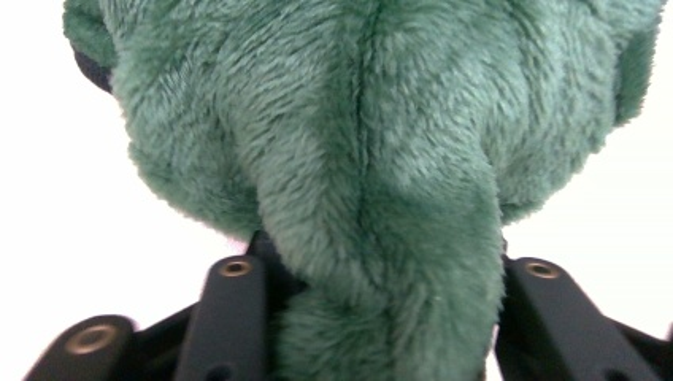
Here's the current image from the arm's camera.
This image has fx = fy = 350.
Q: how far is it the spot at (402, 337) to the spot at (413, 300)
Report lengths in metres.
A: Just about 0.007 metres.
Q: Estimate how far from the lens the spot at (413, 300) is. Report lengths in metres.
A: Depth: 0.063 metres.
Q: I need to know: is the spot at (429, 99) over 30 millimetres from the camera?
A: yep
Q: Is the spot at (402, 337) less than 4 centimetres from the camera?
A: nope
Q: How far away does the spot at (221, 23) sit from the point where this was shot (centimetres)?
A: Roughly 6.7 centimetres from the viewpoint.
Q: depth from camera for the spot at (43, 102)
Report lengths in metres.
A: 0.126 metres, roughly.
